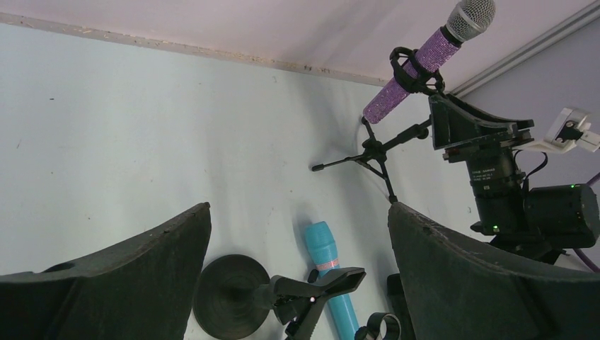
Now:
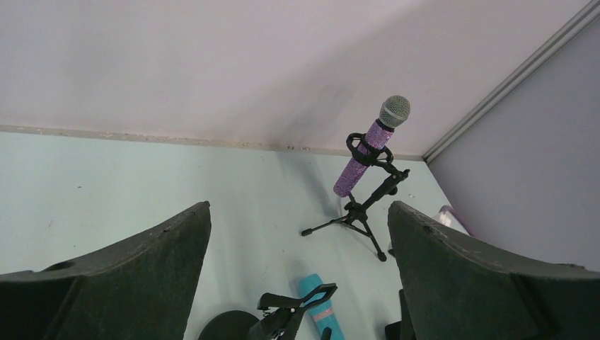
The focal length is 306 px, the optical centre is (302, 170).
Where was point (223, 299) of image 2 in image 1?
[225, 240]
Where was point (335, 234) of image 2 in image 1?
[349, 172]
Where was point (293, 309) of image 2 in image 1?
[312, 299]
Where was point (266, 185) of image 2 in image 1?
[277, 113]
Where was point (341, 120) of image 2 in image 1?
[375, 38]
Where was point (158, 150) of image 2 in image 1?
[150, 58]
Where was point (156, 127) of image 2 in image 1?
[147, 26]
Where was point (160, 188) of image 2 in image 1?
[153, 107]
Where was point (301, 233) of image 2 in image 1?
[311, 168]
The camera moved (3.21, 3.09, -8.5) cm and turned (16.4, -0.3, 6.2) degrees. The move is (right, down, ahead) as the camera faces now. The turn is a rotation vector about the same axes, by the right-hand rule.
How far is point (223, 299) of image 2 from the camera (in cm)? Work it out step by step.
In image 1: (225, 240)
Lens distortion: small
Without the rotation = (225, 240) rotated by (-16.4, 0.3, -6.2) degrees = (232, 351)
Parallax in y = 351 - 299 = 52 px
Pixels from centre = 351 - 170 = 181 px
Depth = (focal length · move down - pixels from centre · move ahead) / parallax = (306 · 3.09 - 181 · (-8.5)) / 52 = (945.54 - (-1538.5)) / 52 = 2484.04 / 52 = 47.8 cm
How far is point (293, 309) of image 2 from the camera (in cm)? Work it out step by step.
In image 1: (312, 299)
Lens distortion: small
Without the rotation = (312, 299) rotated by (-16.4, 0.3, -6.2) degrees = (338, 417)
Parallax in y = 417 - 309 = 108 px
Pixels from centre = 417 - 170 = 247 px
Depth = (focal length · move down - pixels from centre · move ahead) / parallax = (306 · 3.09 - 247 · (-8.5)) / 108 = (945.54 - (-2099.5)) / 108 = 3045.04 / 108 = 28.2 cm
